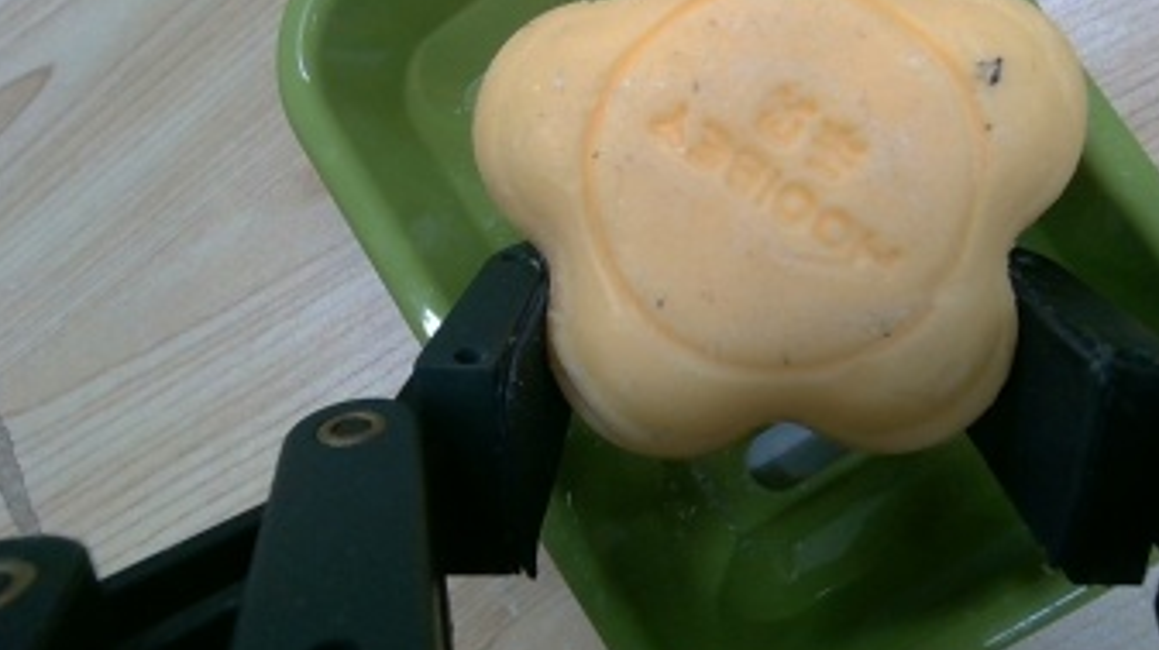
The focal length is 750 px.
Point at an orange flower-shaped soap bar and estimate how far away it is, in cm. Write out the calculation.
Position in the image: (782, 128)
Edges: (483, 170), (1078, 151)
Span in pixels = √((1078 − 483)² + (170 − 151)²) = 595 px
Physical span ≈ 5.8 cm
Distance = focal length × physical span ÷ span in pixels = 750 × 5.8 ÷ 595 = 7.3 cm
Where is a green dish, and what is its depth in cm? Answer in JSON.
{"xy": [851, 582], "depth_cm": 11.2}
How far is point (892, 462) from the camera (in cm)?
12.1
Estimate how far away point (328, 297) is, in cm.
14.3
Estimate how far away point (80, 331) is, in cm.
15.2
